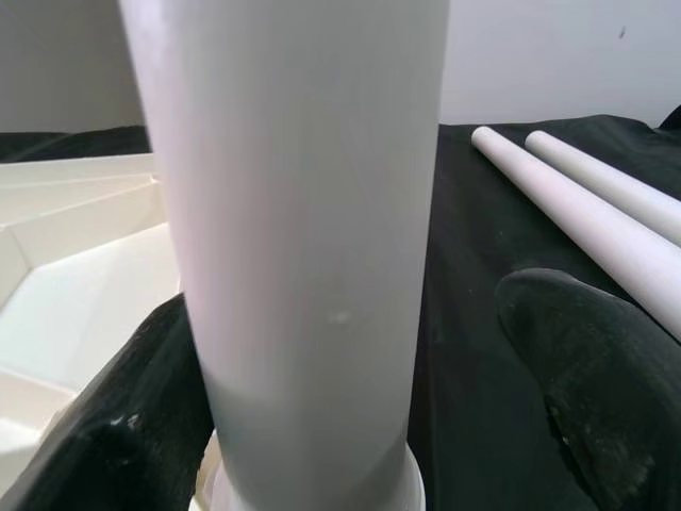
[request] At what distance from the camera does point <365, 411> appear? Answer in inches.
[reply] 3
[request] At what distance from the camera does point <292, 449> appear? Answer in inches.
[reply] 3
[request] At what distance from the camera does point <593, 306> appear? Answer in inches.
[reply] 3
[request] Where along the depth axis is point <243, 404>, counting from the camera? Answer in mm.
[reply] 65
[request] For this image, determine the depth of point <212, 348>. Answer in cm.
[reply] 6
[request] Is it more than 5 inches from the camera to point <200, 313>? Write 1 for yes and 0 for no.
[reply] 0
